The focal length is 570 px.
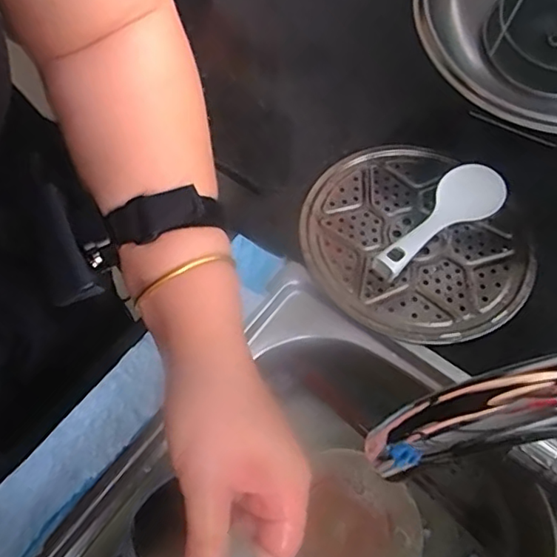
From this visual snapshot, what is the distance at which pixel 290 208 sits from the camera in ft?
2.089

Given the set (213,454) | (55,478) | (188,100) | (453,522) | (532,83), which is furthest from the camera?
(532,83)

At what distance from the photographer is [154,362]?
1.802ft

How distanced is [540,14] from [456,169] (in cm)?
22.3

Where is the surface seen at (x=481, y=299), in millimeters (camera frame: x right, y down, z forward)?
(203, 21, 575)

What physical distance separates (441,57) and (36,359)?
48.0 cm

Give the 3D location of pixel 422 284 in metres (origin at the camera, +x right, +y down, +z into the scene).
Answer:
(0.147, 0.006, 0.584)

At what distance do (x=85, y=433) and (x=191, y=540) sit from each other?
0.255 metres

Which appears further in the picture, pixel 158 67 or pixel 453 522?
pixel 453 522

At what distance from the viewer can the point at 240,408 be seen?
30.9 cm

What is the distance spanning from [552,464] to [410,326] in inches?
6.60

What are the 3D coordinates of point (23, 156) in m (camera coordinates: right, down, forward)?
(-0.144, -0.069, 0.321)

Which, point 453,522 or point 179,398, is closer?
point 179,398

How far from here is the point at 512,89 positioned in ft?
2.044

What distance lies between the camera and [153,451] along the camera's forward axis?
20.35 inches

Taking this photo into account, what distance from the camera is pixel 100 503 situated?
489 millimetres

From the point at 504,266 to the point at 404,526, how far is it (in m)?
0.273

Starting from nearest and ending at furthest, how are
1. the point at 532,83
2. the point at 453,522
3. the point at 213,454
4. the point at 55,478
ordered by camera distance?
the point at 213,454 < the point at 55,478 < the point at 453,522 < the point at 532,83

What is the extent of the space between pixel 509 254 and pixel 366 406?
0.712 feet

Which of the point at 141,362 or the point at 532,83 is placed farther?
the point at 532,83

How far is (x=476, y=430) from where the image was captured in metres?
0.209

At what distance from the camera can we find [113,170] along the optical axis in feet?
1.078

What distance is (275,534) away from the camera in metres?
0.314
